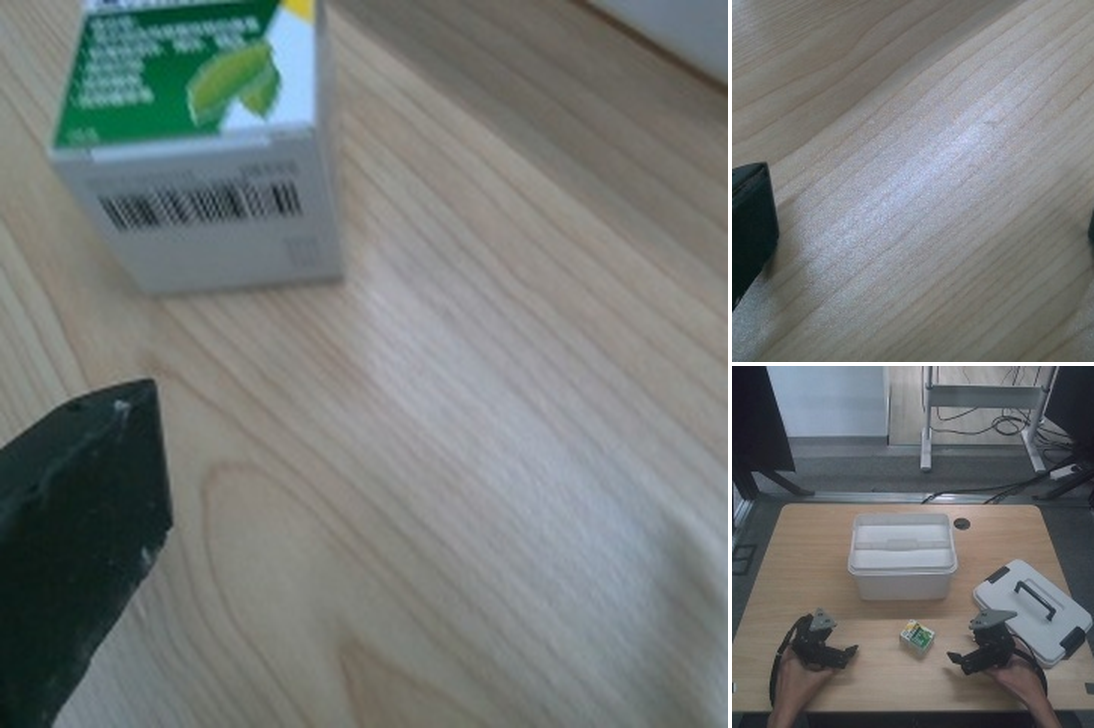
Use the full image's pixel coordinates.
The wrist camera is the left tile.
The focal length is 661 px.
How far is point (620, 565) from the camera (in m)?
0.119
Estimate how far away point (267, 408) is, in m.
0.136
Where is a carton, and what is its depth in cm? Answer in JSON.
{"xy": [199, 138], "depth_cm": 11.3}
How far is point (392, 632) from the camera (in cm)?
11.5
